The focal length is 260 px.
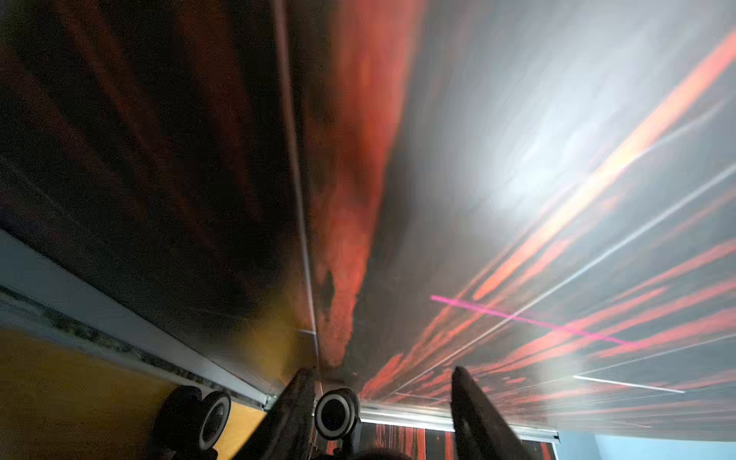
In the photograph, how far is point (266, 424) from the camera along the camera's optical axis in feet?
0.24

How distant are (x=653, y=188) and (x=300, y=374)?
0.11m

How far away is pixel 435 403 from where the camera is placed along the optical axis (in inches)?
18.68

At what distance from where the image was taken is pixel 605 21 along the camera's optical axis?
40mm

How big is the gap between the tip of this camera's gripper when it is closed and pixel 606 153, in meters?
0.09

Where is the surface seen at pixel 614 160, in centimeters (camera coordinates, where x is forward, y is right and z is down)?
(5.6, 5.3, -1.4)

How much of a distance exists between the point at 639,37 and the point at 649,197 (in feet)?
0.13

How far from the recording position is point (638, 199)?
0.209 feet

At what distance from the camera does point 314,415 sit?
3.28 inches

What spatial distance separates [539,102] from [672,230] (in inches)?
2.38

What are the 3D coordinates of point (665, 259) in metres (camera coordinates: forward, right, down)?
(0.082, 0.095, 0.009)

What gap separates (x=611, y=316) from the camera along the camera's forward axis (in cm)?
13.1

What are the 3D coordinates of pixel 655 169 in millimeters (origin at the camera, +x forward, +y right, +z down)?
(57, 64, -13)

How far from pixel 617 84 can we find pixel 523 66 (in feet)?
0.06

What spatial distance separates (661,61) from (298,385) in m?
0.11

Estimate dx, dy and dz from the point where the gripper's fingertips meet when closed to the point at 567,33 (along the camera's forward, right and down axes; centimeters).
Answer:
(-5.4, 3.2, -8.0)

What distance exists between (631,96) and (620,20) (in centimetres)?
1.4

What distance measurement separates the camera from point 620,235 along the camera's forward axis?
7.5cm

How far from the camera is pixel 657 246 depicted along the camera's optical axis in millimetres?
77

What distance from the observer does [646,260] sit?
84 millimetres
